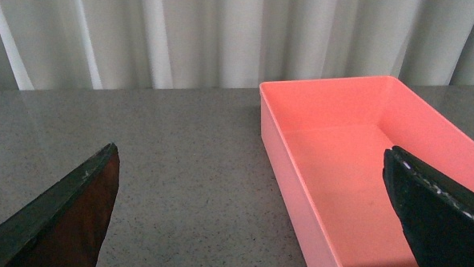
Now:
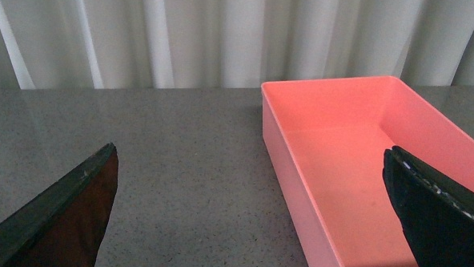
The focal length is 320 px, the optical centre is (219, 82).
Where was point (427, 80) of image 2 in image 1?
[425, 80]
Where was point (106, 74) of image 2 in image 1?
[105, 75]
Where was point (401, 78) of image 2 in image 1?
[399, 77]
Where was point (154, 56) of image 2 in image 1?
[153, 57]
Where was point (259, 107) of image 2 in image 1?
[258, 107]
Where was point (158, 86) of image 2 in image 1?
[156, 86]
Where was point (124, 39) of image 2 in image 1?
[123, 40]
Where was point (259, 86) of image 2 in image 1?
[257, 86]
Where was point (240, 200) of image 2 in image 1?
[239, 199]
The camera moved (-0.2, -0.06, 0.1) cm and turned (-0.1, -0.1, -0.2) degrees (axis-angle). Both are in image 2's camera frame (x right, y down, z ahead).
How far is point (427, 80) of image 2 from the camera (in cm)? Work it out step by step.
In image 1: (425, 80)
Lens distortion: small
Without the rotation = (425, 80) rotated by (0.1, 0.1, 0.2) degrees = (426, 80)
Disparity in x = 426 - 427 = -1 px, too small to triangulate
Estimated depth ≈ 74.7 cm
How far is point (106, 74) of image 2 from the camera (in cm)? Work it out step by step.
In image 1: (105, 75)
Lens distortion: small
Without the rotation = (105, 75) rotated by (0.1, 0.1, 0.2) degrees = (106, 74)
Disparity in x = 106 - 106 = 0 px, too small to triangulate
Estimated depth ≈ 70.5 cm
